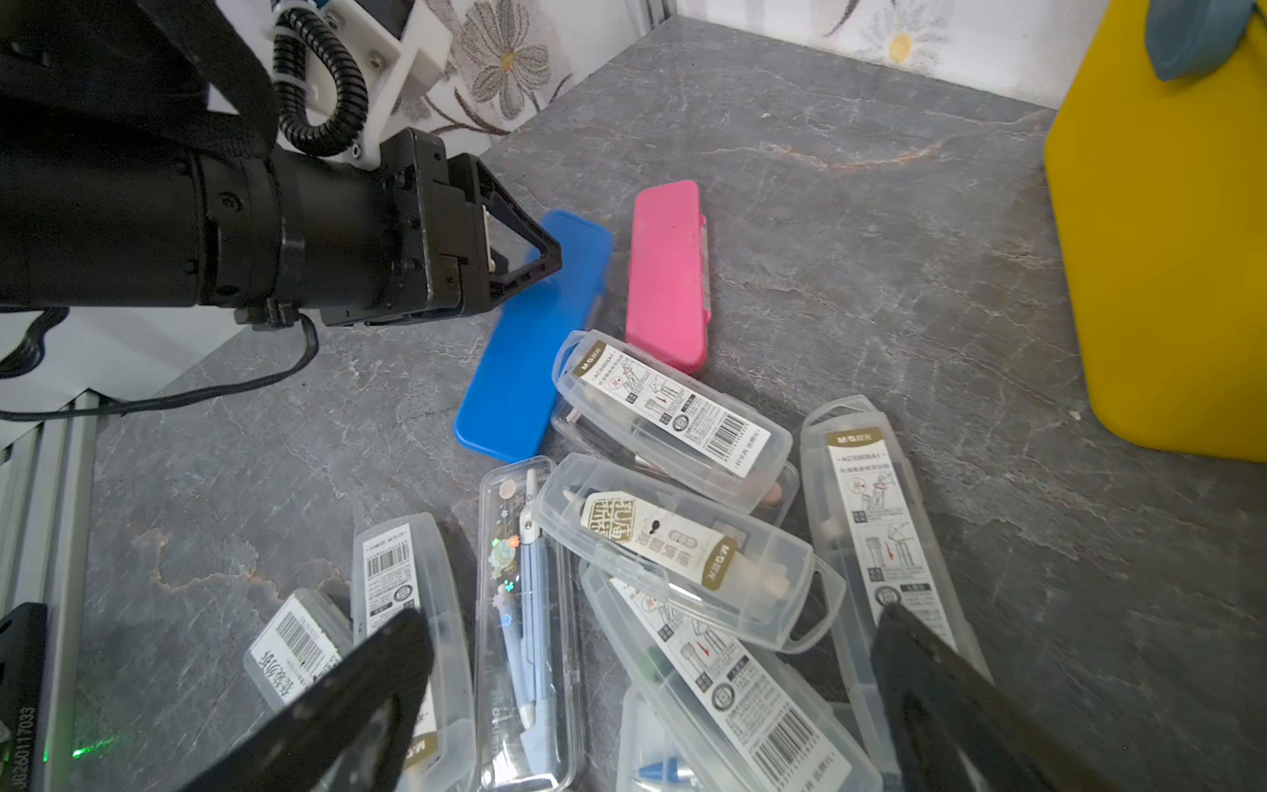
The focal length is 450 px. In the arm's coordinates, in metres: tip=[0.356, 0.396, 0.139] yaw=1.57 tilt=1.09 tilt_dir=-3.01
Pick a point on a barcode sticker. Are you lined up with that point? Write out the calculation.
Barcode sticker: pixel (776, 738)
Going straight down, the gripper lands at: (702, 672)
Gap right in the picture ~ 0.022 m
Gap up in the picture ~ -0.018 m
Picture right, in the arm's axes = (cos(yaw), sin(yaw)) = (cos(1.57), sin(1.57)) = (0.001, 1.000)
Picture up, in the arm's axes = (-sin(yaw), cos(yaw)) = (-1.000, 0.001)
Move = gap right * picture right + gap up * picture up = 0.022 * (0.001, 1.000) + (-0.018) * (-1.000, 0.001) = (0.018, 0.022) m
Target = tip + move = (0.356, 0.396) + (0.018, 0.022) = (0.374, 0.418) m
Distance to move = sqrt(0.018**2 + 0.022**2) = 0.028 m
Lined up (within 0.02 m)? 0.028 >= 0.02, so no
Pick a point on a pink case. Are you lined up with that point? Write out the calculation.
Pink case: pixel (670, 315)
Going straight down, the gripper lands at: (702, 672)
Gap right in the picture ~ -0.010 m
Gap up in the picture ~ 0.182 m
Picture right, in the arm's axes = (cos(yaw), sin(yaw)) = (cos(1.57), sin(1.57)) = (0.001, 1.000)
Picture up, in the arm's axes = (-sin(yaw), cos(yaw)) = (-1.000, 0.001)
Move = gap right * picture right + gap up * picture up = -0.010 * (0.001, 1.000) + 0.182 * (-1.000, 0.001) = (-0.182, -0.010) m
Target = tip + move = (0.356, 0.396) + (-0.182, -0.010) = (0.174, 0.386) m
Distance to move = sqrt((-0.182)**2 + (-0.010)**2) = 0.182 m
Lined up (within 0.02 m)? 0.182 >= 0.02, so no
